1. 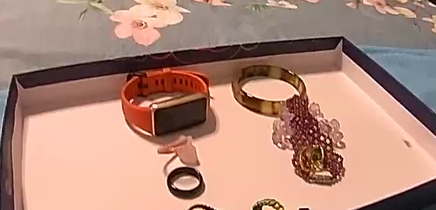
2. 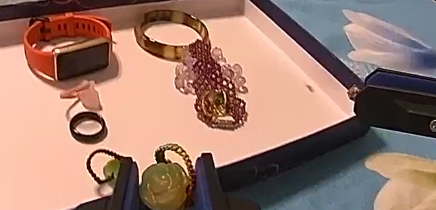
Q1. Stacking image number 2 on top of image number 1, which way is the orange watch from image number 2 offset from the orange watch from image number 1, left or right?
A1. left

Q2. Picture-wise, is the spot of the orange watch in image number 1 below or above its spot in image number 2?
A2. below

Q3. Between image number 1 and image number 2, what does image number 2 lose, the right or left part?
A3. left

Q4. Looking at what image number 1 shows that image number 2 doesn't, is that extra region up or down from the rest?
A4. up

